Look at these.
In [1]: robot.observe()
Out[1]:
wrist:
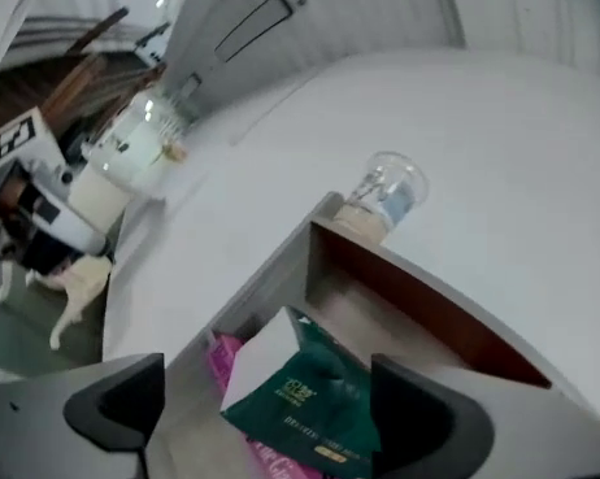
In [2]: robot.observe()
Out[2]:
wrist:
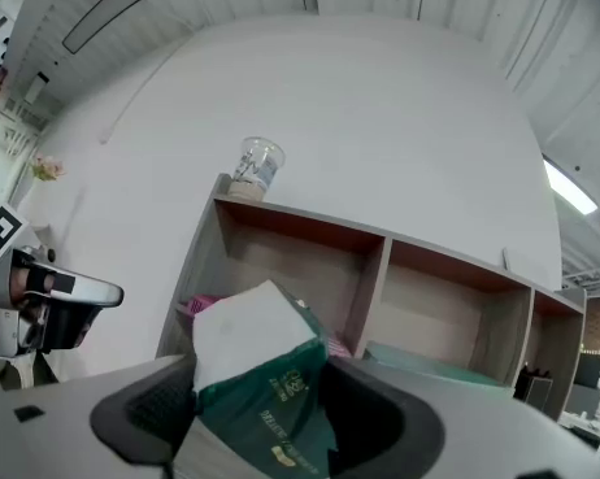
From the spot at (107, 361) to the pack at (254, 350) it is 29.2 inches.
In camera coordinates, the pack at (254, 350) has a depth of 3.0 inches.
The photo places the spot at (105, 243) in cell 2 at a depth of 19.9 inches.
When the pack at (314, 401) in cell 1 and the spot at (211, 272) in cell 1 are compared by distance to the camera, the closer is the pack at (314, 401) in cell 1.
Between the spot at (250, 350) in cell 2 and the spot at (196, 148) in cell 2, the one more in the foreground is the spot at (250, 350) in cell 2.
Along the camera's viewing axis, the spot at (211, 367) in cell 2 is 2.8 inches out.
